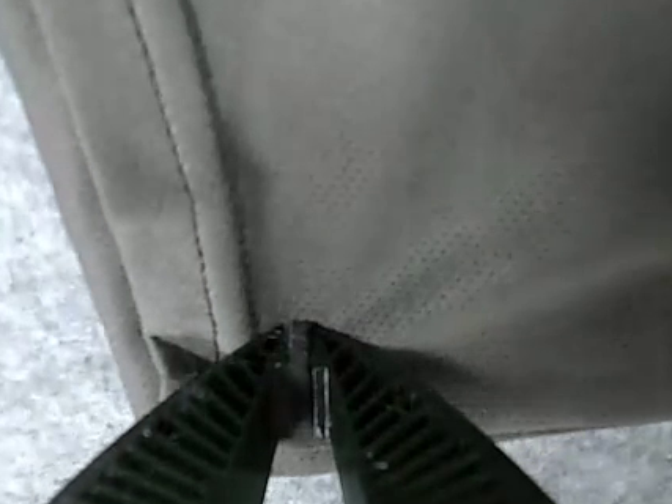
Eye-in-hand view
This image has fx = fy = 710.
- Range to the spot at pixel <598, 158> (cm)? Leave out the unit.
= 9.8
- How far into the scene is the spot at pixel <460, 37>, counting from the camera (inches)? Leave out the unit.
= 3.5
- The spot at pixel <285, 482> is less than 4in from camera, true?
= no
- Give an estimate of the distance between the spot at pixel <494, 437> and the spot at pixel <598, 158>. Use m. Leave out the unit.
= 0.054
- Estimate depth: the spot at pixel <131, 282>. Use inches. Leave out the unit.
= 4.4
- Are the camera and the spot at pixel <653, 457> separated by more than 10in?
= no
